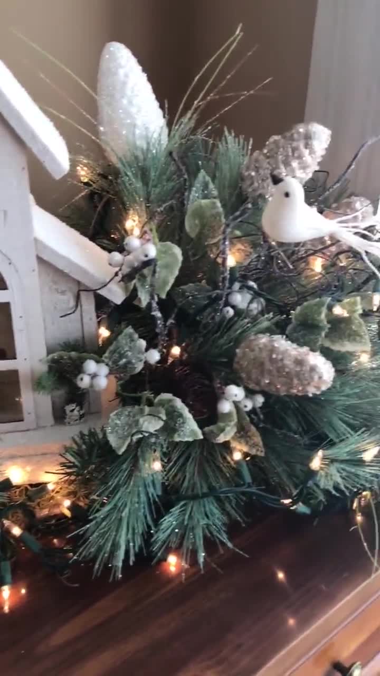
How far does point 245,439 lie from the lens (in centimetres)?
60

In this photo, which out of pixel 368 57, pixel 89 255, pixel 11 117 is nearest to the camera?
pixel 11 117

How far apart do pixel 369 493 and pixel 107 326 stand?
14.0 inches

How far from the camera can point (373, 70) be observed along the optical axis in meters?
0.91

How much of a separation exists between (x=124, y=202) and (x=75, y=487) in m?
0.30

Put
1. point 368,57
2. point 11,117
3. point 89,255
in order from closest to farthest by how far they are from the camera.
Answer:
point 11,117
point 89,255
point 368,57

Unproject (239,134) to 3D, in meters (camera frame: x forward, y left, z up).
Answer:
(1.27, -0.10, 0.42)

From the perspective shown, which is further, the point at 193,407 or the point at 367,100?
the point at 367,100

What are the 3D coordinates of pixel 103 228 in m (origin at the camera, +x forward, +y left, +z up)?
(0.76, 0.11, 0.13)

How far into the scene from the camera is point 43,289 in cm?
61

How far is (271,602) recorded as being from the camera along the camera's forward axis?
0.60 metres

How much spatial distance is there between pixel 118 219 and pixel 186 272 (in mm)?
119

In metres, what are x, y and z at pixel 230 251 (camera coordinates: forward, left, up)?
(0.65, -0.04, 0.09)

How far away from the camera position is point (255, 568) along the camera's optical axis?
638 millimetres

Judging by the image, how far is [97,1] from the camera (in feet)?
3.72

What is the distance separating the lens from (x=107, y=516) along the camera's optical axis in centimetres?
59

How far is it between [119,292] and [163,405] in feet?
0.39

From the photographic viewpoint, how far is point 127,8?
1.17 metres

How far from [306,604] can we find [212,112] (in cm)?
104

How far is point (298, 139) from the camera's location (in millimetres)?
585

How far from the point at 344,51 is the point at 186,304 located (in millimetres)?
554

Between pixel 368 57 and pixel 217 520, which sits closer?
pixel 217 520

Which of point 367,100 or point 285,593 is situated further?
point 367,100
